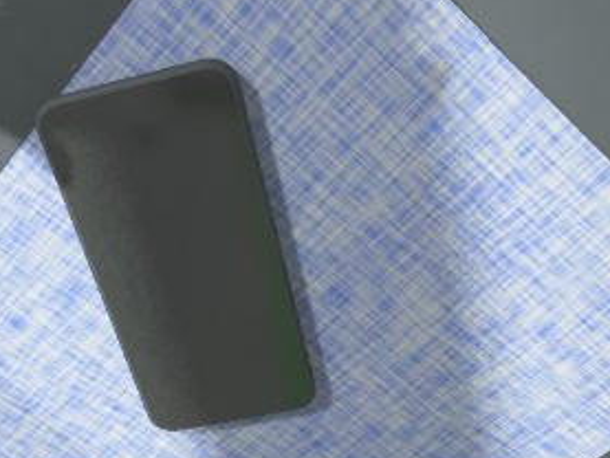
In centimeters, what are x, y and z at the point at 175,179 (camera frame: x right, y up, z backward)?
(-4.4, 1.6, -23.9)

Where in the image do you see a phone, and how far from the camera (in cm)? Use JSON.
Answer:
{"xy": [181, 243], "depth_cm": 24.9}

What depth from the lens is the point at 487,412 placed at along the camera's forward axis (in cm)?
30.1

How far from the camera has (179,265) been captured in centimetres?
25.3

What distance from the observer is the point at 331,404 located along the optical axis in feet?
0.967

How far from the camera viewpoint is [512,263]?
0.888 feet

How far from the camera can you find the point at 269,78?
0.235 m

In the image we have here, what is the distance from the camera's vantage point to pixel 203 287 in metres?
0.258

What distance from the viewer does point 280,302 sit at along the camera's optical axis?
26.3 centimetres

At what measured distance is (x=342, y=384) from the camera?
0.291 meters
